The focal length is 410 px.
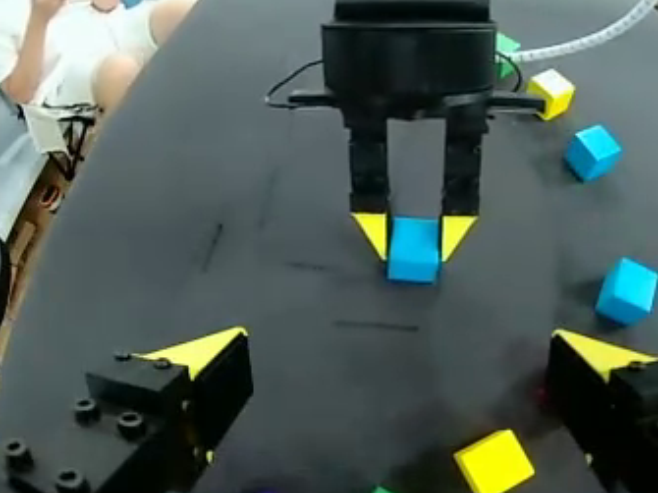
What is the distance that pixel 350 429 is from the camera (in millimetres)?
231

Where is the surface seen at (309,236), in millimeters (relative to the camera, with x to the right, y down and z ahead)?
(-14, -7, 296)

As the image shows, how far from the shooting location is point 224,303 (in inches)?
11.02

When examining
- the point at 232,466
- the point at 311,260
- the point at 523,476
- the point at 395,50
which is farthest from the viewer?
the point at 311,260

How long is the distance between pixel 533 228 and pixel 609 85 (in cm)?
21.3

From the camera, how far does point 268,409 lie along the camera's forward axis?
0.243 meters

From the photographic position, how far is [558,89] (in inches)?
11.58

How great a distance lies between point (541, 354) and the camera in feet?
0.761

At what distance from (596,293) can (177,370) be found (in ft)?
0.880

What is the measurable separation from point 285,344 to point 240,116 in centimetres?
21.5

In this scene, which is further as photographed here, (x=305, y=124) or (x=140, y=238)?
(x=305, y=124)

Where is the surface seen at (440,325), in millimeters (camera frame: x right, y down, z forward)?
(69, 51, 253)

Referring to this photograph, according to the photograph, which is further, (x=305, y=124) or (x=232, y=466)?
(x=305, y=124)

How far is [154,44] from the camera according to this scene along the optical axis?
0.975 metres

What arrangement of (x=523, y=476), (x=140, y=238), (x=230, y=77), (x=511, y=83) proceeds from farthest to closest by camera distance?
(x=230, y=77) > (x=511, y=83) > (x=140, y=238) > (x=523, y=476)

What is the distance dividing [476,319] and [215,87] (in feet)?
1.079

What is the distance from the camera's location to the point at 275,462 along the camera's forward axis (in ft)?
0.743

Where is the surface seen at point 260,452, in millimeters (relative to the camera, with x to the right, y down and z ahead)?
(-46, 127, 230)

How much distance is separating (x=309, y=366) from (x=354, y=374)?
1.12 inches

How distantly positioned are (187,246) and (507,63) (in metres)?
0.332

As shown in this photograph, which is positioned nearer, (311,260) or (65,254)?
(311,260)

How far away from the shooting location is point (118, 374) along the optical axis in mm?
74

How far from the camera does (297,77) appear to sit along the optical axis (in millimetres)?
382
